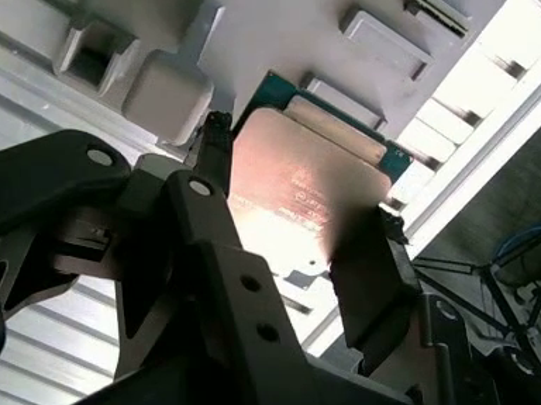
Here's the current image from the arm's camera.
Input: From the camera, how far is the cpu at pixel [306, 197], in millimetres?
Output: approximately 153 millimetres
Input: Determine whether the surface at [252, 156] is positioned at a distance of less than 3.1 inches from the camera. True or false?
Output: false
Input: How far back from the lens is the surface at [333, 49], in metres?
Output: approximately 0.350 metres
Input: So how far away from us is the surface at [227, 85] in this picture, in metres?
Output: approximately 0.360 metres
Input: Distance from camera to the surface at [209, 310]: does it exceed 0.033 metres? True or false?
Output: true
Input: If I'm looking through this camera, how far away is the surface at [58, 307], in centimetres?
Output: approximately 45.9 centimetres
